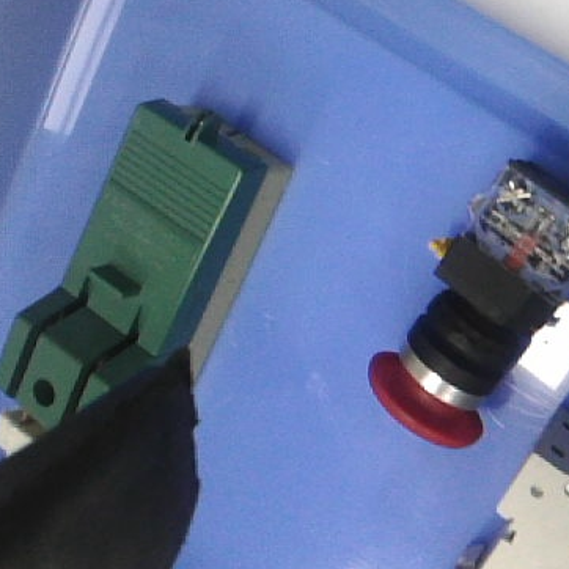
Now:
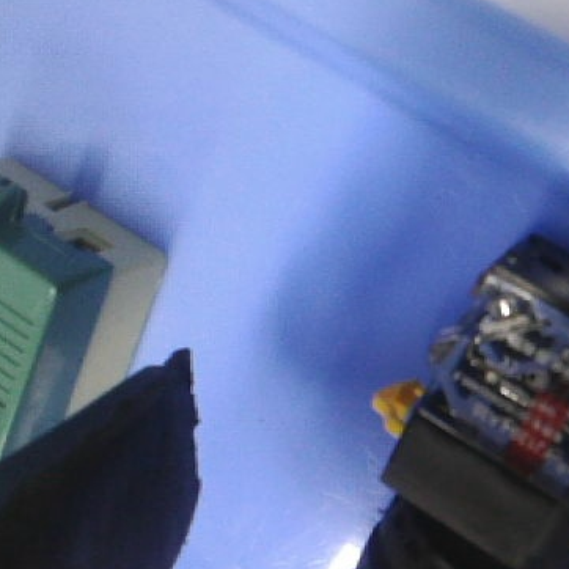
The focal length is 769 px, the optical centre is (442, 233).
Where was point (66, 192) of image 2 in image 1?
[232, 127]
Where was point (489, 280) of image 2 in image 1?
[506, 168]
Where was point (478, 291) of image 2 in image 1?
[498, 177]
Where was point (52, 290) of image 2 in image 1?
[239, 172]
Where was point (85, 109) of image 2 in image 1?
[250, 75]
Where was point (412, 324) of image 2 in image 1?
[447, 214]
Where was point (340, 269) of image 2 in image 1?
[405, 180]
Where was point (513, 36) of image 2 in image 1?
[521, 41]
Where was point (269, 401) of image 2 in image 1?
[351, 263]
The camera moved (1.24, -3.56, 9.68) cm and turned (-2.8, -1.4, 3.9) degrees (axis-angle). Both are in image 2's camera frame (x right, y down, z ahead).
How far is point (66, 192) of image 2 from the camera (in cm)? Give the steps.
Match in image 1: (232, 127)
Lens distortion: small
Corrected for the turn = (232, 127) rotated by (2.8, 1.4, -3.9) degrees = (243, 103)
Parallax in x = 243 - 66 = 177 px
Pixels from centre = 243 - 442 = -199 px
Depth = (focal length · move right - pixels from centre · move ahead) / parallax = (769 · 1.24 - (-199) · 9.68) / 177 = (953.56 - (-1926.32)) / 177 = 2879.88 / 177 = 16.3 cm
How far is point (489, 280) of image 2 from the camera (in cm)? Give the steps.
Match in image 1: (506, 168)
Lens distortion: small
Corrected for the turn = (506, 168) rotated by (2.8, 1.4, -3.9) degrees = (519, 125)
Parallax in y = 125 - 280 = -155 px
Pixels from centre = 125 - 233 = -108 px
Depth = (focal length · move down - pixels from centre · move ahead) / parallax = (769 · (-3.56) - (-108) · 9.68) / (-155) = (-2737.64 - (-1045.44)) / (-155) = -1692.2 / (-155) = 10.9 cm
